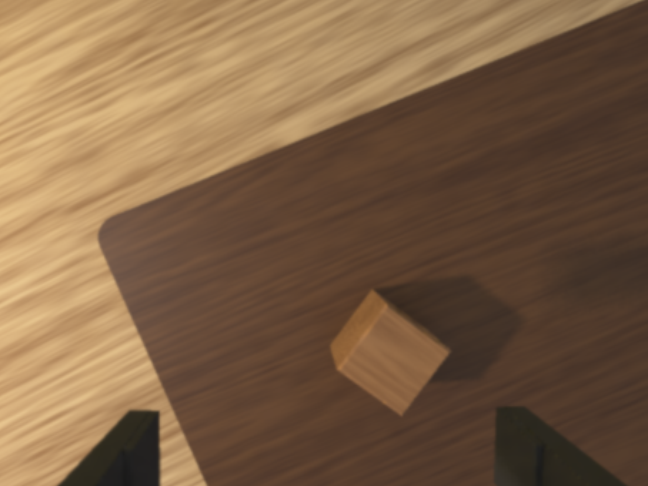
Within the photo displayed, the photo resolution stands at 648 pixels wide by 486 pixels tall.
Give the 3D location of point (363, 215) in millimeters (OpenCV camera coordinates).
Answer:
(22, -16, 251)

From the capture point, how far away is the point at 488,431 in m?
0.27

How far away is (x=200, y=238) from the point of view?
245 millimetres

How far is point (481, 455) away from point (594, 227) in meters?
0.15

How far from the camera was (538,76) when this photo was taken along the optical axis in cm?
25.3

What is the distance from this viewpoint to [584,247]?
26.2 cm

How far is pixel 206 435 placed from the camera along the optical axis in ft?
0.83

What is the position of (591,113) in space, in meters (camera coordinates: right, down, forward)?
(0.153, -0.075, 0.257)

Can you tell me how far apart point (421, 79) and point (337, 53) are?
50 mm

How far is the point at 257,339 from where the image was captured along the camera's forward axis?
0.25m

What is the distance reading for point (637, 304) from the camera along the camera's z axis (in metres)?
0.27

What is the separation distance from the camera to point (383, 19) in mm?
245

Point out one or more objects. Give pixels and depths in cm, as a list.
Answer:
- cube (387, 352): 21.6 cm

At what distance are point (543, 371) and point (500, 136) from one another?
5.55 inches

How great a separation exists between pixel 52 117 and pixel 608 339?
0.34 m
